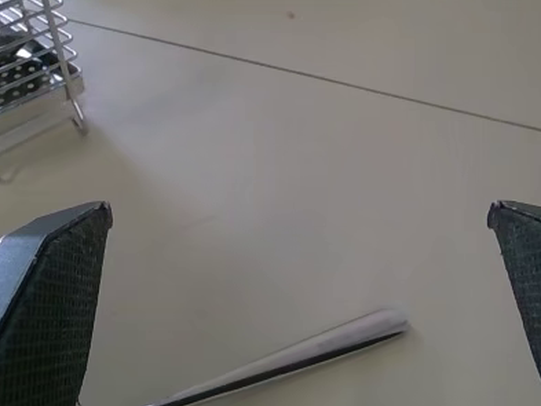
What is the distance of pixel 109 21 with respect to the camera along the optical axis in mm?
409

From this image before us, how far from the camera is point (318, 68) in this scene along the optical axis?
0.344 metres

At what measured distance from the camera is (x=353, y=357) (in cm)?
18.9

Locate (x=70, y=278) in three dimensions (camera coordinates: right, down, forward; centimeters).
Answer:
(-3.0, 1.1, 7.9)

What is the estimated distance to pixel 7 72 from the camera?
29.4 centimetres

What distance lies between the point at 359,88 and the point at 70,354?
27.8cm

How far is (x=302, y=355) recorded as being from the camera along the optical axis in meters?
0.188

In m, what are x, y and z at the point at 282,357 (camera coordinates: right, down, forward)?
(0.004, 0.053, 0.188)

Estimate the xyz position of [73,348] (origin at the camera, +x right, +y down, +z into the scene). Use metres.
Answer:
(-0.030, 0.022, 0.080)

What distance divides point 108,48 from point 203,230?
199 mm

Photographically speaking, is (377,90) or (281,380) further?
(377,90)

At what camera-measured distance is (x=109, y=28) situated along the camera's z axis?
1.309 feet

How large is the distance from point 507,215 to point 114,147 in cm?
23.0

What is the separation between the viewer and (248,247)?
0.750ft

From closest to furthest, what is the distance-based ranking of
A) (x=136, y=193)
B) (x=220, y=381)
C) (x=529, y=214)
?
(x=529, y=214)
(x=220, y=381)
(x=136, y=193)

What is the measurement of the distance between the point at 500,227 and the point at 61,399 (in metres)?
0.081

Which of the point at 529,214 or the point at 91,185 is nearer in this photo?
the point at 529,214

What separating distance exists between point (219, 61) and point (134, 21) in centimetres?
9.9

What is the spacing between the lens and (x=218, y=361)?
0.187 m

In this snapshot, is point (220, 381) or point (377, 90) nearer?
point (220, 381)

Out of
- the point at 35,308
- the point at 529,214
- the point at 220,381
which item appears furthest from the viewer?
the point at 220,381

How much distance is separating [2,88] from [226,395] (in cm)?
19.1

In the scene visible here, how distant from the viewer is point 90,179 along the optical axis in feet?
0.890
